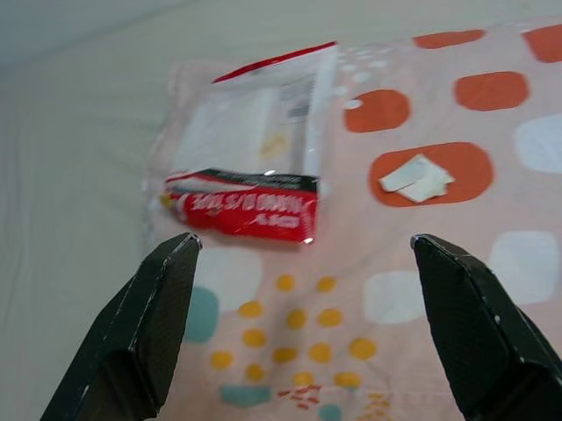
### If columns are counted from the image's right edge, is the red-edged tape packet at pixel 256,205's column number minus the small white scrap at pixel 420,180's positive or negative?
positive

### Is a rightward move in the image the correct choice for getting from the red-edged tape packet at pixel 256,205 to the small white scrap at pixel 420,180?
yes

